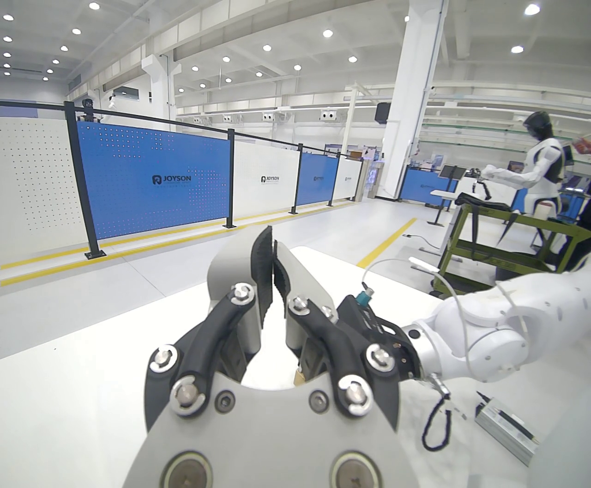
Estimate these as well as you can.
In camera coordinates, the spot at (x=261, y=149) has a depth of 2.9 metres.
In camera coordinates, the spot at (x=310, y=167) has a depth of 3.9 metres.
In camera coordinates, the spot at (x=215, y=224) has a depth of 2.8 metres.
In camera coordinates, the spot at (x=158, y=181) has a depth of 2.1 metres.
